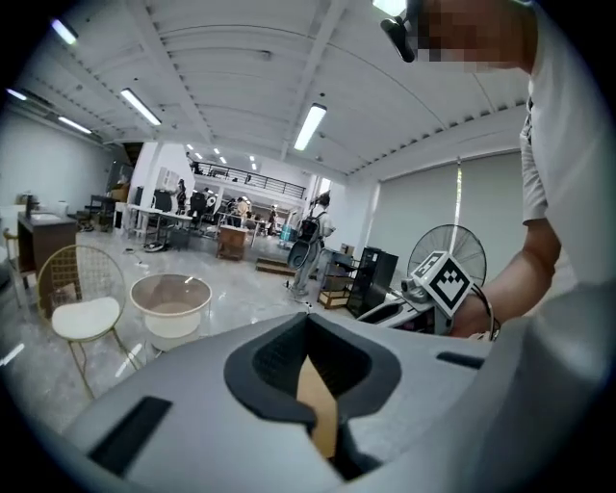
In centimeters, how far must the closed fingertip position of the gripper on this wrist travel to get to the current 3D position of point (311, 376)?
69.2

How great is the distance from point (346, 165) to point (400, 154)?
1480 millimetres

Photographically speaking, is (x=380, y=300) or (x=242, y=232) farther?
(x=242, y=232)

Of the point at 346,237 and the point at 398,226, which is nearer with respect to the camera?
the point at 398,226

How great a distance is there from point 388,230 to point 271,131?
311.3 cm

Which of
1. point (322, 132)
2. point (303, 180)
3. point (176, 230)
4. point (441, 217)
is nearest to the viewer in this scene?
point (441, 217)

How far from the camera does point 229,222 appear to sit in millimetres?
3893

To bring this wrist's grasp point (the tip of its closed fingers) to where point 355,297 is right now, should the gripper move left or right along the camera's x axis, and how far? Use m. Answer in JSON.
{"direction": "right", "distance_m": 0.769}

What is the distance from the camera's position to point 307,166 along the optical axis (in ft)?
11.765

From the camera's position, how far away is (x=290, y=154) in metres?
3.403

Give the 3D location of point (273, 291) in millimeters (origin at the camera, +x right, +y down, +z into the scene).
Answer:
(-552, 820, 2342)

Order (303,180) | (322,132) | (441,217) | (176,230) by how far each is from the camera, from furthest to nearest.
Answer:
(303,180) > (176,230) > (322,132) > (441,217)

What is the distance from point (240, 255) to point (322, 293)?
2326 millimetres

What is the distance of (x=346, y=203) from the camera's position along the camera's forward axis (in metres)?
3.987

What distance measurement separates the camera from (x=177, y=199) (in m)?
3.541

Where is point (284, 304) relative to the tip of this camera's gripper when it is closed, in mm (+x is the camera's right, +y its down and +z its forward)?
(-330, 846, 1881)

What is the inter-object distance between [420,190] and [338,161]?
2052mm

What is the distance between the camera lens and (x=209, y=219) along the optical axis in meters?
3.643

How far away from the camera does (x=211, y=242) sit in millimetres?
3374

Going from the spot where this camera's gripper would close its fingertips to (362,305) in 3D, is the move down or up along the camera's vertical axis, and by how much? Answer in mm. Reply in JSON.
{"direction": "down", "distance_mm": 885}

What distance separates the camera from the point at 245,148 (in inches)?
123.05

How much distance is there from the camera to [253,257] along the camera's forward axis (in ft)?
12.253

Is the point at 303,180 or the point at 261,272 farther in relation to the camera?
the point at 303,180

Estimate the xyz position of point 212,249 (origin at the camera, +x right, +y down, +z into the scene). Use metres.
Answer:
(-2.442, 0.191, 3.377)

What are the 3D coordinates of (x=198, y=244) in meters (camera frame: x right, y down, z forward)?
(-2.790, 0.041, 3.261)

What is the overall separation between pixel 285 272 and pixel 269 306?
1.487m

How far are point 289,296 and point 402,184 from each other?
9.629ft
